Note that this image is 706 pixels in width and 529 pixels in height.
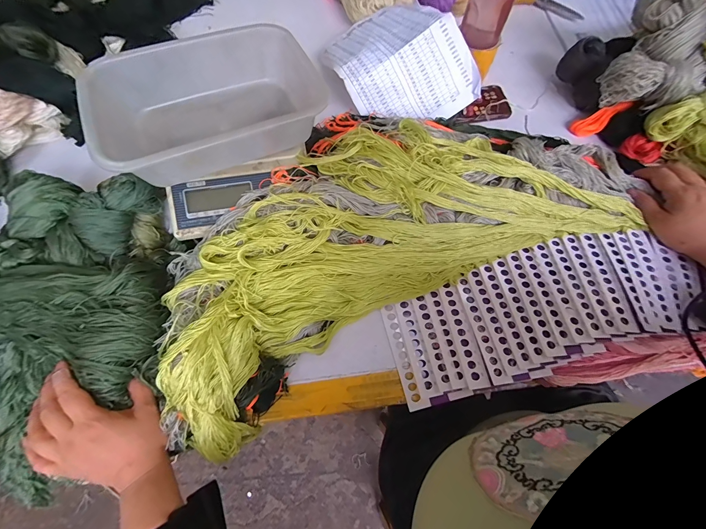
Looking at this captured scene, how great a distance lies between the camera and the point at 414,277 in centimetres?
40.5

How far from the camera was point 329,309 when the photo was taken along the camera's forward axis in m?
0.390

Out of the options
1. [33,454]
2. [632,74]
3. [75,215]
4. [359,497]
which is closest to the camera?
[33,454]

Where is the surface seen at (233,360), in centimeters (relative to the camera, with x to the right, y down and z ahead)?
(-14.3, 11.4, 35.5)

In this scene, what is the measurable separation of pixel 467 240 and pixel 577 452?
0.245m

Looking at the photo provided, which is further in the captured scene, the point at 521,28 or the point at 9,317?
the point at 521,28

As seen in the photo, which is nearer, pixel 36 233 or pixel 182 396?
pixel 182 396

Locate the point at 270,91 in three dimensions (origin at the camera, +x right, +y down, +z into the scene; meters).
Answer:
(-0.131, -0.275, 0.471)

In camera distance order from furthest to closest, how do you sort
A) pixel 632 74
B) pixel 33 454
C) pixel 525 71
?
pixel 525 71 > pixel 632 74 > pixel 33 454

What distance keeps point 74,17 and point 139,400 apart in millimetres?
715

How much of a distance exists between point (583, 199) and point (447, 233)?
8.02 inches

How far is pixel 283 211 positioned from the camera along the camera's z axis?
0.401 m

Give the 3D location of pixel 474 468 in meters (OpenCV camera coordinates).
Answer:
(0.104, 0.174, 0.254)

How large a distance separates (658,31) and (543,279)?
453mm

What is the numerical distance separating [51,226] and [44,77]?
270mm

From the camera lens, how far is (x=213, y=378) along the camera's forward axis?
0.345 metres

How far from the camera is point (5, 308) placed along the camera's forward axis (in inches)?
13.61

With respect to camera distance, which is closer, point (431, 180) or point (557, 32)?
point (431, 180)

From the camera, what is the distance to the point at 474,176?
417 mm

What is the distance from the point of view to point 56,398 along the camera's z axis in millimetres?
323

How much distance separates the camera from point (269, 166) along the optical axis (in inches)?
17.17

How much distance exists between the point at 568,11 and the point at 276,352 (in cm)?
95.0

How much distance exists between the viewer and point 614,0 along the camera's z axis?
27.91 inches
